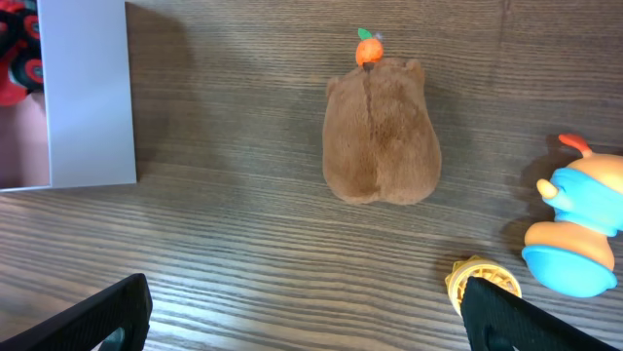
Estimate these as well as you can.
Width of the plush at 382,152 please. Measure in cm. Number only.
7.4

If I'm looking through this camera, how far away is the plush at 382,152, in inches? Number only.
7.7

